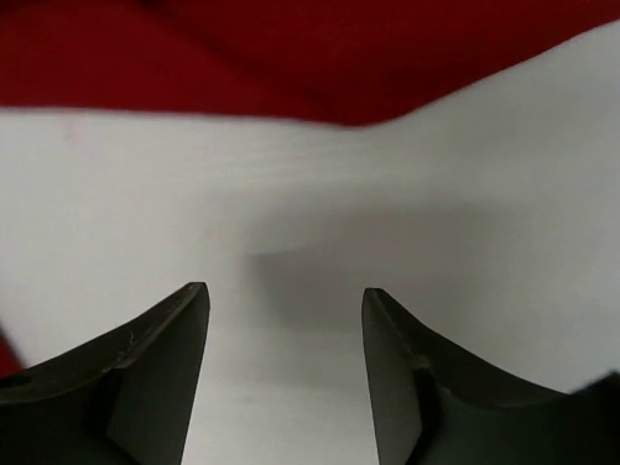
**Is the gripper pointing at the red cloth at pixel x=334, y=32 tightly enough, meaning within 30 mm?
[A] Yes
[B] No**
[B]

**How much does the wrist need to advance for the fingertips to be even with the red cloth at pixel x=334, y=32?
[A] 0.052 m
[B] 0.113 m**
[A]

